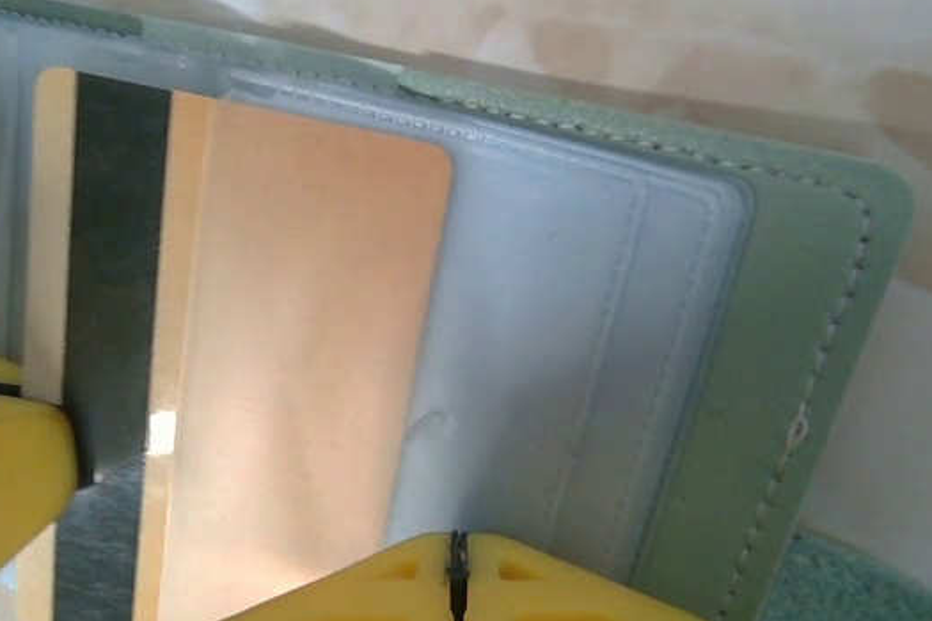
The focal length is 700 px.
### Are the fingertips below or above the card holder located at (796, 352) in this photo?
below

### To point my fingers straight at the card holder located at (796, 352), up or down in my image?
up

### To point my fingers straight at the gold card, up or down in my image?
up

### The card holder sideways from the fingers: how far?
right 35 mm

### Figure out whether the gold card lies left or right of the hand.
left

